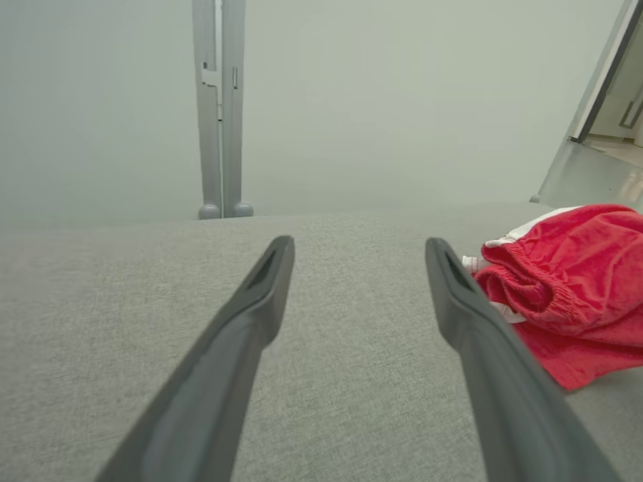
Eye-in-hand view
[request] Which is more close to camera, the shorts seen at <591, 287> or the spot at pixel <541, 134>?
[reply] the shorts seen at <591, 287>
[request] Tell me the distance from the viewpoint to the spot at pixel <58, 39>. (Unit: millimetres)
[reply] about 481mm
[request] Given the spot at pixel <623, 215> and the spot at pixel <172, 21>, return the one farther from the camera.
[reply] the spot at pixel <172, 21>
